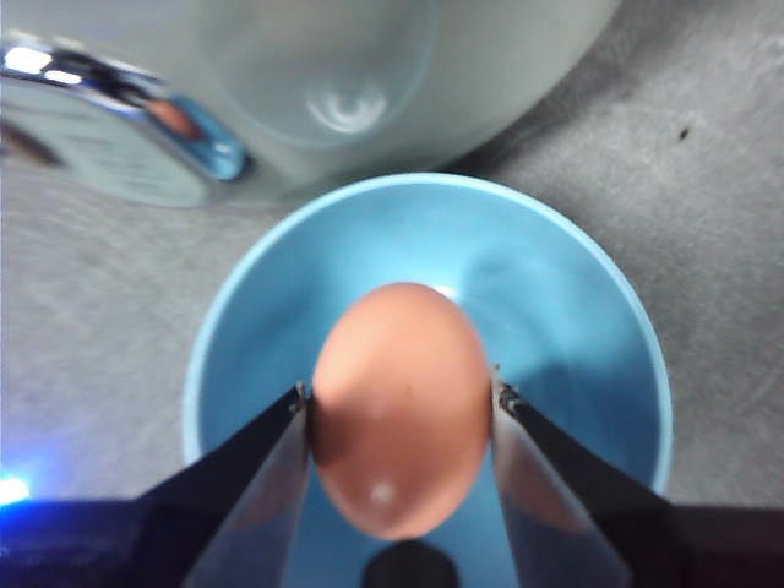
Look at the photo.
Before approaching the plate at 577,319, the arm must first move forty-nine millimetres right and eight millimetres up.
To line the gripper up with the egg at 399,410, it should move one millimetre left and ten millimetres up.
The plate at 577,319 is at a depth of one hundred fifty-seven millimetres.
